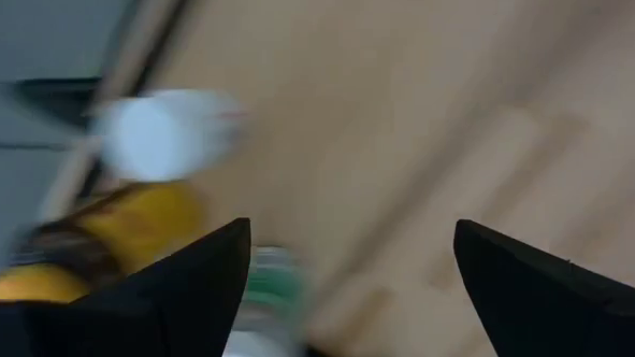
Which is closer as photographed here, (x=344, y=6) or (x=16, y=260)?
(x=16, y=260)

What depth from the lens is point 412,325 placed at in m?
0.356

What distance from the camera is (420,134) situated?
26.0 centimetres

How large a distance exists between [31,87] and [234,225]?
315 millimetres

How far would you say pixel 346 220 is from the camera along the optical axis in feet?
0.925

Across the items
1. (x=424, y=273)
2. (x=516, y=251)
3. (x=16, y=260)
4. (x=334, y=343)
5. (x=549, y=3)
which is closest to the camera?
(x=516, y=251)

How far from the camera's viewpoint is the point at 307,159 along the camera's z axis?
270 mm

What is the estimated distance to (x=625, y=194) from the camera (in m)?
0.306

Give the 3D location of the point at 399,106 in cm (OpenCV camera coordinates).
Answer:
(6.1, -5.3, 25.6)

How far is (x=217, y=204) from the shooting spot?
0.929ft

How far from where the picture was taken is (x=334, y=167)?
27.0 centimetres

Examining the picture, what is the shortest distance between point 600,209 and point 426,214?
160 mm

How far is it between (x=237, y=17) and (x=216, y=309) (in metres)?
0.220

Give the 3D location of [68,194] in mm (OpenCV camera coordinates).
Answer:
(-224, 14, 316)

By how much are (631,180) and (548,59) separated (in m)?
0.137

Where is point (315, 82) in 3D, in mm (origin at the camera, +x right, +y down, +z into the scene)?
(-1, -70, 254)

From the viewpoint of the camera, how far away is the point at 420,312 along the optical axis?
0.352m

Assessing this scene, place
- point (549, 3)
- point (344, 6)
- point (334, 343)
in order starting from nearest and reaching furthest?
1. point (344, 6)
2. point (549, 3)
3. point (334, 343)

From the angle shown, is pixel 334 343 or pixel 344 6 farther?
pixel 334 343

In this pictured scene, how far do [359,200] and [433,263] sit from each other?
120 mm

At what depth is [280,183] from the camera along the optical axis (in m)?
0.276

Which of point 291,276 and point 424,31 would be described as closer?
point 424,31

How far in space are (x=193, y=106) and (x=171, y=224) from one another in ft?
0.296
